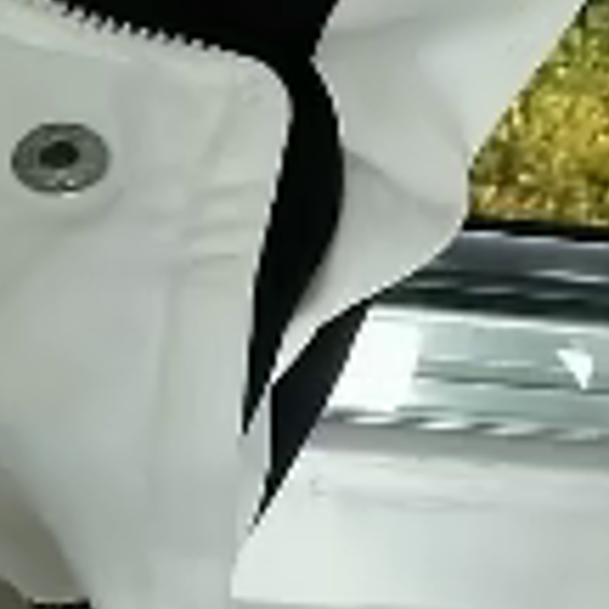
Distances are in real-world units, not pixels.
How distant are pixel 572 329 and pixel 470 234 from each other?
4.3cm

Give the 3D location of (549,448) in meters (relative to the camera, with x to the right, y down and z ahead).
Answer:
(0.072, 0.043, 0.392)

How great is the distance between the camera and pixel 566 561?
41.0cm

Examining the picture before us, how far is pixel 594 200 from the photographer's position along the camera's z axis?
1.171 ft

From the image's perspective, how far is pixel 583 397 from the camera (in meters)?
0.386

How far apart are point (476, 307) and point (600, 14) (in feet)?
0.267

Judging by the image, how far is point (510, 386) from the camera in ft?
1.256

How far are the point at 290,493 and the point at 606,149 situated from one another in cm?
13.1

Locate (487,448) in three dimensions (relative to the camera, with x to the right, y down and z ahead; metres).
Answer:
(0.054, 0.043, 0.391)

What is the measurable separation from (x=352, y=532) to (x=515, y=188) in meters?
0.117

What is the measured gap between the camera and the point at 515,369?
380 millimetres

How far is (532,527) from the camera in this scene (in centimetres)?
40.3

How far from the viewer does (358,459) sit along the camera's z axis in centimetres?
38.9

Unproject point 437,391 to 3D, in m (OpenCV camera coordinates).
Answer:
(0.038, 0.026, 0.382)

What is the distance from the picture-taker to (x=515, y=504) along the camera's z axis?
39.9 cm

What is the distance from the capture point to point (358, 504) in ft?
1.299
